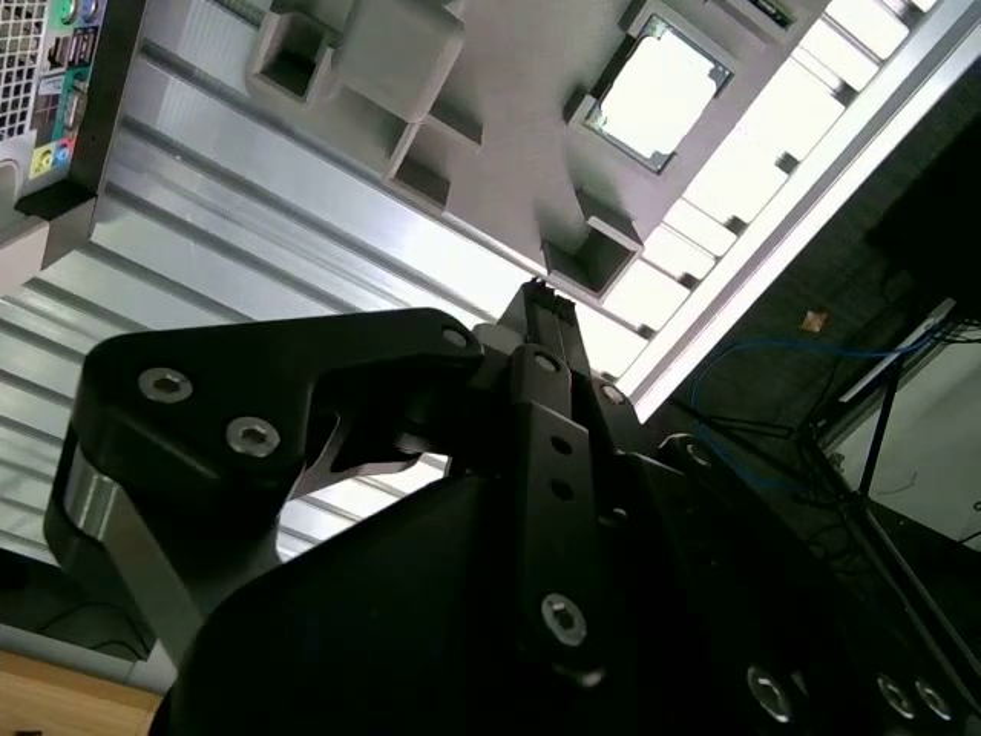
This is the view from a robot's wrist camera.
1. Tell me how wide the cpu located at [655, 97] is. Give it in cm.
4.8 cm
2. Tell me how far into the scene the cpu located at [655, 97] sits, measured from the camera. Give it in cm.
28.0 cm
